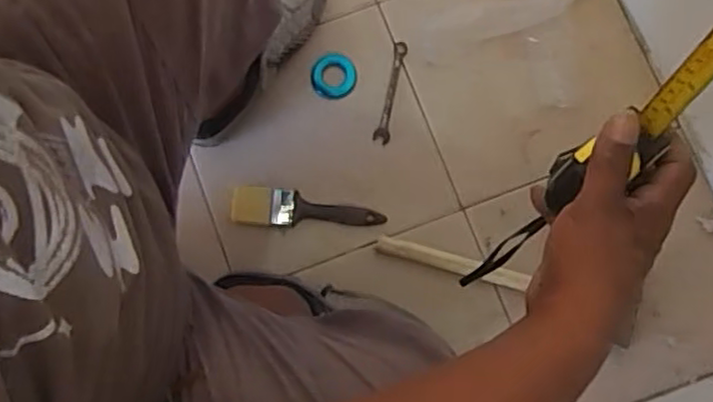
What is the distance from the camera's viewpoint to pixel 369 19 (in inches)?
35.74

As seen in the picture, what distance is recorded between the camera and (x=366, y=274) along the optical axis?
2.784ft

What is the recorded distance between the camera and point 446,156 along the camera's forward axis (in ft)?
2.92

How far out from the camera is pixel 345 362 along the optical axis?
476 mm

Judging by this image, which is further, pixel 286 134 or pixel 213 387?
pixel 286 134

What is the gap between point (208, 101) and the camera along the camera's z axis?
1.816 feet

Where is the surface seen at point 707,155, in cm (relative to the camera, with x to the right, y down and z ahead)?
(43.5, -5.6, 84.5)

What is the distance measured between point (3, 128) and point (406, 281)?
57.6cm

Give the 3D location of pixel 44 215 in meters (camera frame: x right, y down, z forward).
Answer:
(-0.151, 0.007, 0.329)

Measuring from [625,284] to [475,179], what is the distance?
510 millimetres

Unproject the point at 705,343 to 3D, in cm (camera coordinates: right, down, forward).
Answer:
(42.1, 17.1, 82.1)

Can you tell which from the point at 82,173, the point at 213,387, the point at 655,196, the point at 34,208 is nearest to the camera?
the point at 34,208

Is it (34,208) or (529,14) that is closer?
(34,208)

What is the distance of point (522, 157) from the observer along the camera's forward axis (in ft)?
2.88

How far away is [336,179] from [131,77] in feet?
1.35

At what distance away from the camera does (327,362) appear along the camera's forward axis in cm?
47.2

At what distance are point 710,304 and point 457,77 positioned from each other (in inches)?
16.59

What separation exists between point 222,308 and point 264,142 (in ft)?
1.36

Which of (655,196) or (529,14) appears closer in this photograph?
(655,196)

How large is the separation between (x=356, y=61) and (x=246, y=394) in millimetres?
555

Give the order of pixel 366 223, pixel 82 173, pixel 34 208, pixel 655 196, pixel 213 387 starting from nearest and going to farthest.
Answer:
1. pixel 34 208
2. pixel 82 173
3. pixel 655 196
4. pixel 213 387
5. pixel 366 223

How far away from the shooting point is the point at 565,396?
0.36 m

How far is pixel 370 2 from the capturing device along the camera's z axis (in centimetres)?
91.1
